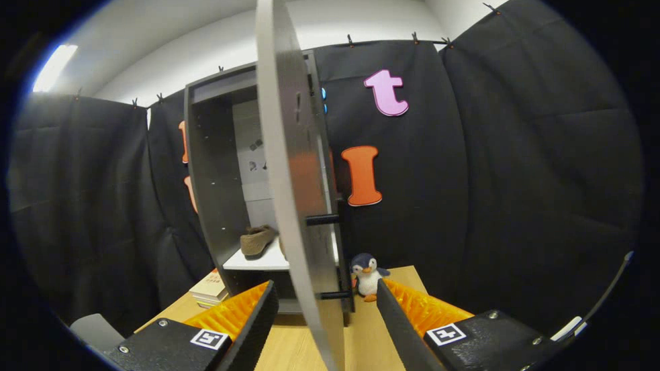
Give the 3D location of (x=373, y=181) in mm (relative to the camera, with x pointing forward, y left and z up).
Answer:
(933, -188, 21)

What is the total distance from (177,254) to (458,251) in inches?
62.71

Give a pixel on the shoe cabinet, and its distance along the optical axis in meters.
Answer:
(217, 164), 0.631 meters

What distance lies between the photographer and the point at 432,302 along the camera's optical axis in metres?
0.098

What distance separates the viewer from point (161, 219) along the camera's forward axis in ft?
3.360

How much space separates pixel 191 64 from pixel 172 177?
97.4cm

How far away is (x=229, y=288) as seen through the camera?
55.4cm

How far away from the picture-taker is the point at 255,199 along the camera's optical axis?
31.54 inches

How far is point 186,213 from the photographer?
1.054 meters

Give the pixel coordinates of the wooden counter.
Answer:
[291, 358]

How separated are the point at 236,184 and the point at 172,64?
4.781 feet

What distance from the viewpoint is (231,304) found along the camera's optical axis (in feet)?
0.334

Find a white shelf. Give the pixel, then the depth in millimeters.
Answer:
(264,259), 595 millimeters

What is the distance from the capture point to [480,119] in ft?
2.658

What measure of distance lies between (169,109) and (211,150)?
2.902 feet

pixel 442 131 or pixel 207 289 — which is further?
pixel 442 131

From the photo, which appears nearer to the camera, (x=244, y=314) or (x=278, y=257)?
(x=244, y=314)

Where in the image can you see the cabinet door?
(297, 197)

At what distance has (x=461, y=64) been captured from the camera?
793 mm

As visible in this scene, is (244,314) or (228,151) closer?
(244,314)

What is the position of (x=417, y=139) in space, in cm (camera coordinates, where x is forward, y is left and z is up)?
(91.7, -39.6, 24.1)

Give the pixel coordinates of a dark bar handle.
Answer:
(323, 220)
